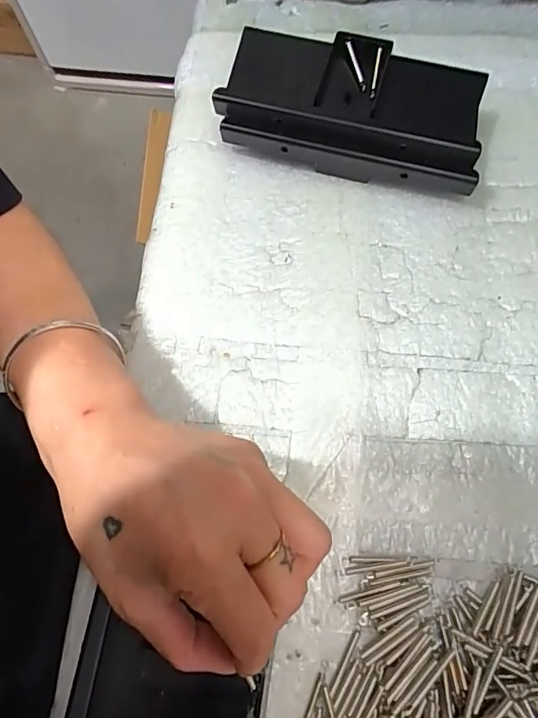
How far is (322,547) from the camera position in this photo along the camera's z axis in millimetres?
194

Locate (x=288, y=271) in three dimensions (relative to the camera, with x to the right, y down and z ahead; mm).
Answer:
(12, -56, 303)

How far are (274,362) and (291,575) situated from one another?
13.2cm

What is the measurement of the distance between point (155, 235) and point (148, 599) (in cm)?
22.3

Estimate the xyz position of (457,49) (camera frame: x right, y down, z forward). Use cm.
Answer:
(14.5, -23.9, 36.4)

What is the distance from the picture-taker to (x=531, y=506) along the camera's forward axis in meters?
0.251

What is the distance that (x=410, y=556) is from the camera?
0.244 metres

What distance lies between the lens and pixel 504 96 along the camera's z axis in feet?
1.145

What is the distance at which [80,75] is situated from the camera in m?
1.407

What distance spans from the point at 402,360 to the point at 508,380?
6.2 centimetres

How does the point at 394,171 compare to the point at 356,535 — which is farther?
the point at 394,171

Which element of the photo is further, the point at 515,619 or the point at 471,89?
the point at 471,89

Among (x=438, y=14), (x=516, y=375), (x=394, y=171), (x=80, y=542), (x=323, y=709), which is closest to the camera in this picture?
(x=80, y=542)

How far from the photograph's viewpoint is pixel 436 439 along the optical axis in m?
0.263

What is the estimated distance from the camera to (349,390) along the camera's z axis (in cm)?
27.4

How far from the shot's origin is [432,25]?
0.375 metres

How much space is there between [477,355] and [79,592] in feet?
0.834

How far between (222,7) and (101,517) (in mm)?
412

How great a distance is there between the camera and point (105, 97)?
1.494m

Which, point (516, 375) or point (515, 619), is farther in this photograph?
point (516, 375)

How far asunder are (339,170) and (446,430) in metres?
0.183

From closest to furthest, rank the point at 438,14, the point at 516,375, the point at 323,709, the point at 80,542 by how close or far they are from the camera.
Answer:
the point at 80,542, the point at 323,709, the point at 516,375, the point at 438,14

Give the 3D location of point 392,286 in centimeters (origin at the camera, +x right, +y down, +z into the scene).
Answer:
(7.8, -4.6, 29.7)
